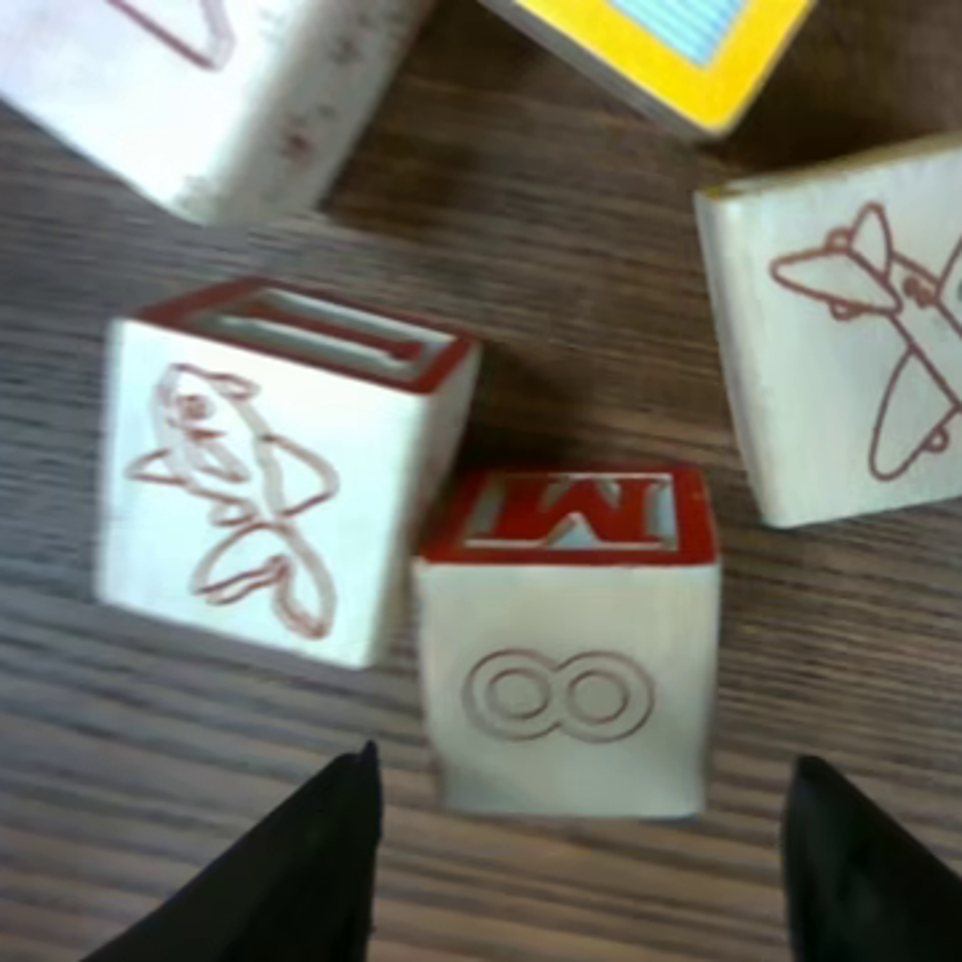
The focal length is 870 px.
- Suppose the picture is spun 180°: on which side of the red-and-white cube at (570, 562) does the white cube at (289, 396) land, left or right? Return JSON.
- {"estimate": "right"}
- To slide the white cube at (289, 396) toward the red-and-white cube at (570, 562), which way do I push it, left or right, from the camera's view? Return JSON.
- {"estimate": "right"}
